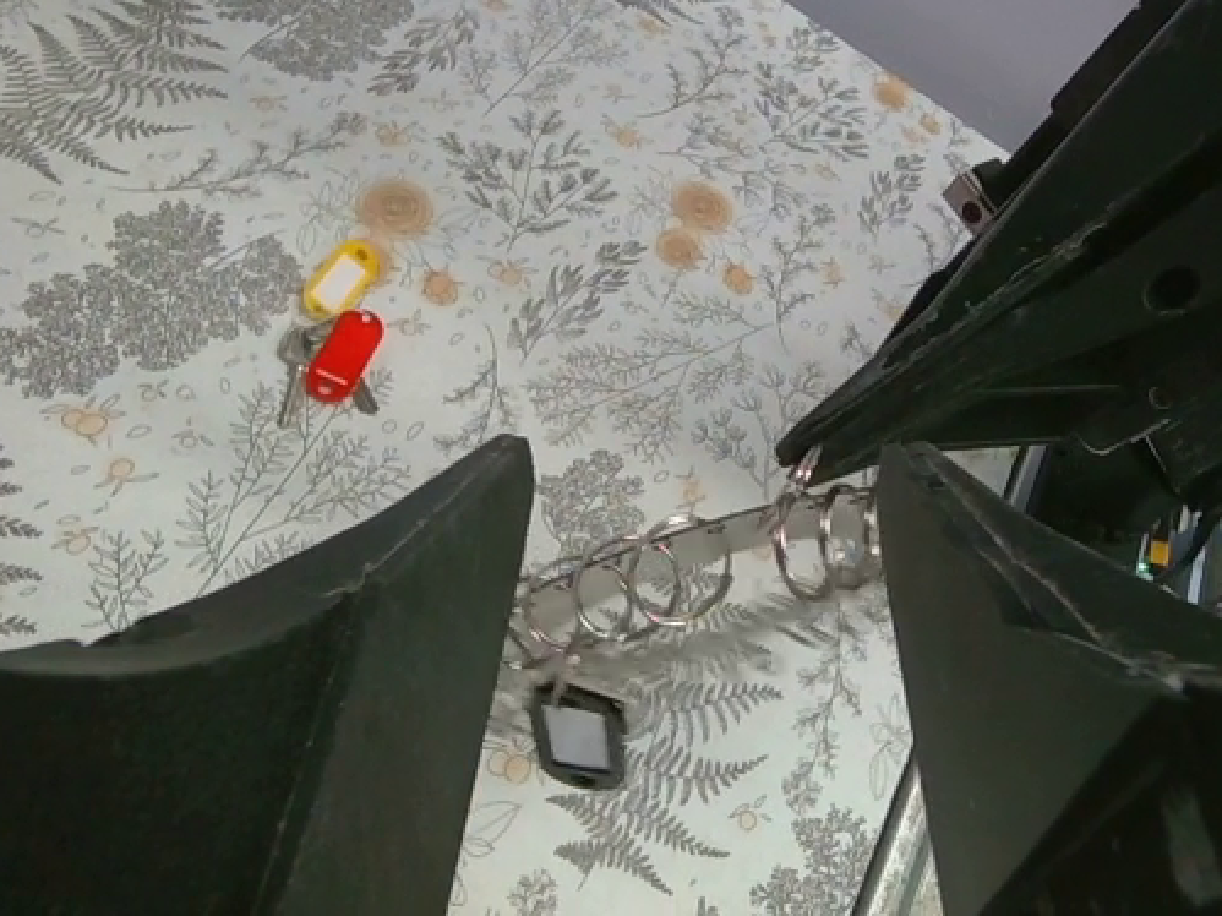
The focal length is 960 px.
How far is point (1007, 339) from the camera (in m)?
0.184
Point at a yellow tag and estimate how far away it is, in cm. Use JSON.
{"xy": [344, 277], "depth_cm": 46.6}
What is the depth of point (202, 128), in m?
0.491
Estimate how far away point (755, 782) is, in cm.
41.1
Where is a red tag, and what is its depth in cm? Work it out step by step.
Pixel: (339, 366)
Edge pixels: (318, 400), (370, 314)
Size in pixels = √((370 - 318)² + (400 - 314)²) = 100 px
Actual size ≈ 4.7 cm
Distance from the camera = focal length · actual size / size in pixels = 960 · 4.7 / 100 = 45.1 cm
